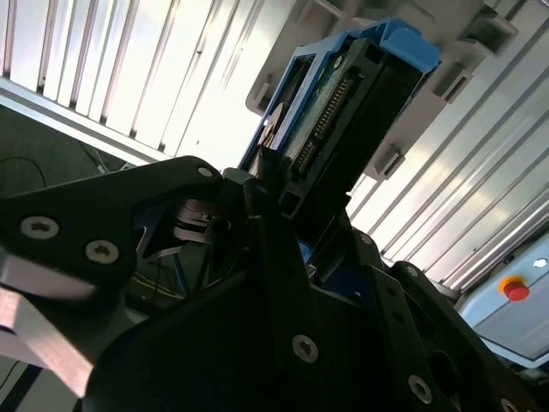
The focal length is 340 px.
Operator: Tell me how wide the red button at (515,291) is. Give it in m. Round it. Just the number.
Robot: 0.03
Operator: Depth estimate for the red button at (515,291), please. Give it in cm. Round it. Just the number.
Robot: 48
